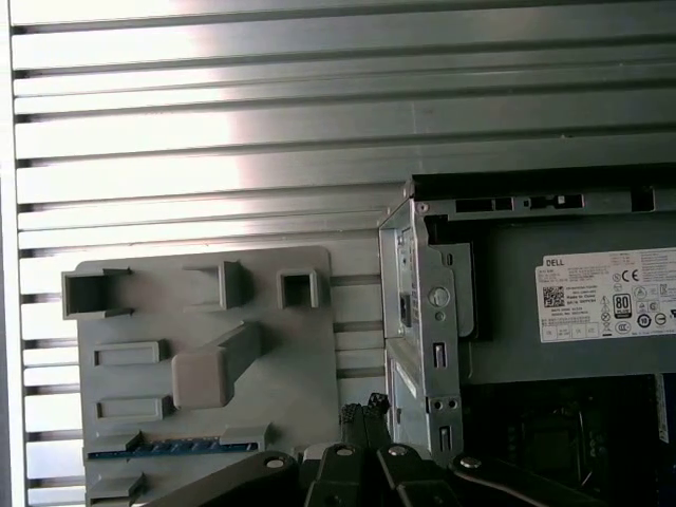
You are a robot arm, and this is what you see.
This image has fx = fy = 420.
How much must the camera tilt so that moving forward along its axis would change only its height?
3 degrees
